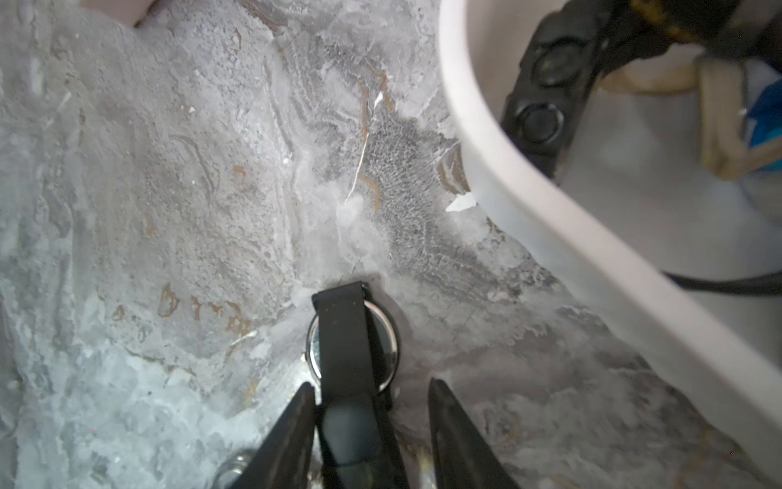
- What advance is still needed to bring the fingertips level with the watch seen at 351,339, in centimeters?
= 1.2
